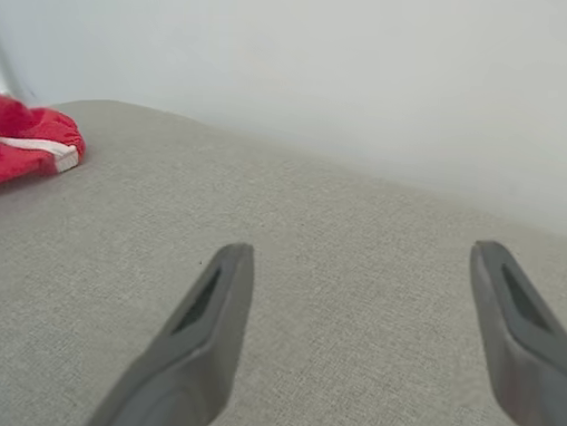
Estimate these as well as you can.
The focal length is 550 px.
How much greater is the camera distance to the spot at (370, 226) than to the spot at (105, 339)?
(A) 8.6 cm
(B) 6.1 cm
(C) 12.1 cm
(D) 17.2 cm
B

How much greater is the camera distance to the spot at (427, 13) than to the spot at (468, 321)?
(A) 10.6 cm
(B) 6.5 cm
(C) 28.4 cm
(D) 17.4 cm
D

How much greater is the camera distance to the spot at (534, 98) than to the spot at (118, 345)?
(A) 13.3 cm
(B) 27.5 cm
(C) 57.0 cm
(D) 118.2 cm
A

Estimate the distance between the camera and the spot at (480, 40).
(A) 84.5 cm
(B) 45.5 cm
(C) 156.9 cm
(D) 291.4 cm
B

